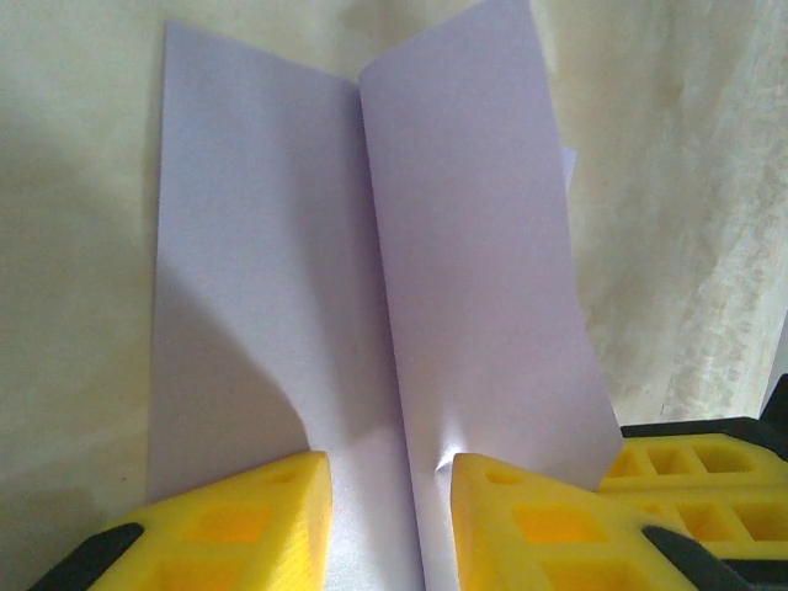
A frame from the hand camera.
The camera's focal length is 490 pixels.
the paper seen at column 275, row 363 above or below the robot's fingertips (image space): above
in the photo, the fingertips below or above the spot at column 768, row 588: above
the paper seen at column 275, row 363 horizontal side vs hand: left
